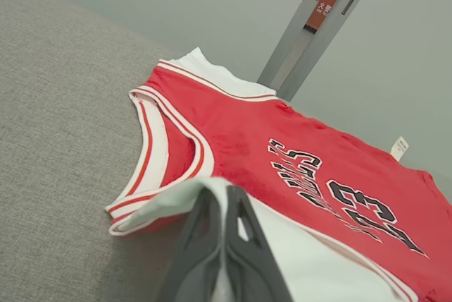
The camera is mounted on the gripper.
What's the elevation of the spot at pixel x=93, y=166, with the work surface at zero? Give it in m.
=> 0.000
